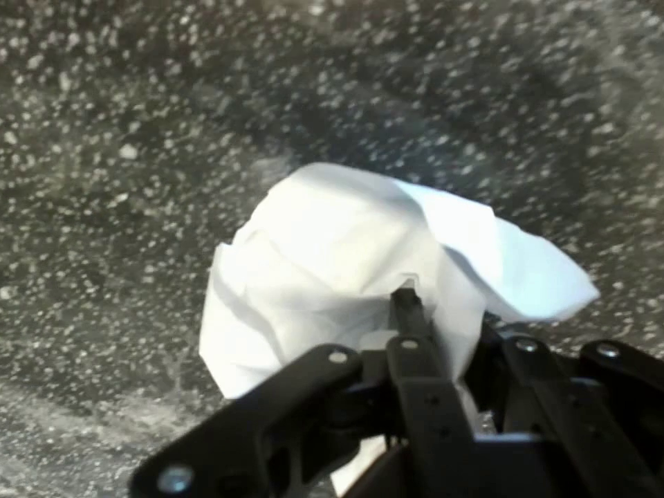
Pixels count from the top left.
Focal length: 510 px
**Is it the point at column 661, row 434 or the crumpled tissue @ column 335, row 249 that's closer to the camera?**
the point at column 661, row 434

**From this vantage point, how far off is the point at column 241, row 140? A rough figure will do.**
15 centimetres

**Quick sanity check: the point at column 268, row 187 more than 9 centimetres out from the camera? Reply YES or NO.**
YES

